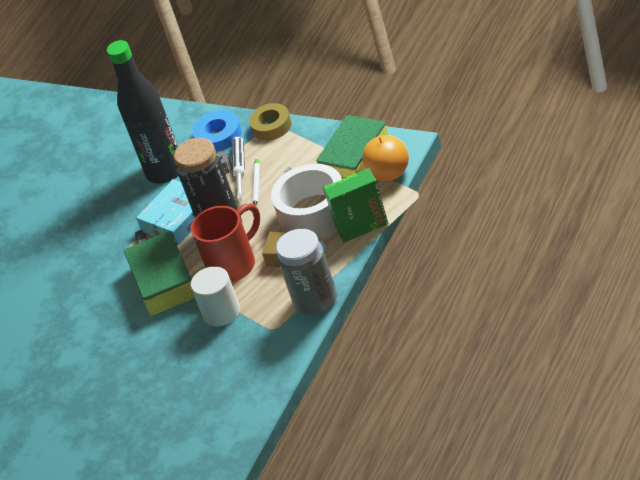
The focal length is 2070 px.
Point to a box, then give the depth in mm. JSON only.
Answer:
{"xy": [356, 205], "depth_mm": 2759}

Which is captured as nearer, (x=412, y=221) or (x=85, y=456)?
(x=85, y=456)

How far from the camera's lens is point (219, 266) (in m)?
2.77

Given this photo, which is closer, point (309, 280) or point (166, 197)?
point (309, 280)

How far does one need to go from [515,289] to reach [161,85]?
39.71 inches

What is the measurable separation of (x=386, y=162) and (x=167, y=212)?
0.32 metres

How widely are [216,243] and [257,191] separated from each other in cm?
18.4

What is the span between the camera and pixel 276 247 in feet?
8.72

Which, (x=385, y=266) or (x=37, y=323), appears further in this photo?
(x=385, y=266)

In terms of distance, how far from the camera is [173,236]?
9.377 feet

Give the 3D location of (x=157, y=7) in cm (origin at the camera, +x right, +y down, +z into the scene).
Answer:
(-30.7, -43.9, 390.7)

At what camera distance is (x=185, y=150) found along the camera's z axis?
277.3 cm

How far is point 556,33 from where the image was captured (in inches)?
159.75

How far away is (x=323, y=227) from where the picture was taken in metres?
2.80

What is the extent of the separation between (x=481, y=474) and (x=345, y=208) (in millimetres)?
736

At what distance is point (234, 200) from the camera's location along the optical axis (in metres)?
2.83

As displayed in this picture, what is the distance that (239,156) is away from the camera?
2.95 meters

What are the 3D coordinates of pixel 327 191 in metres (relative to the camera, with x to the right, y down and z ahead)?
(0.010, -0.064, 2.750)
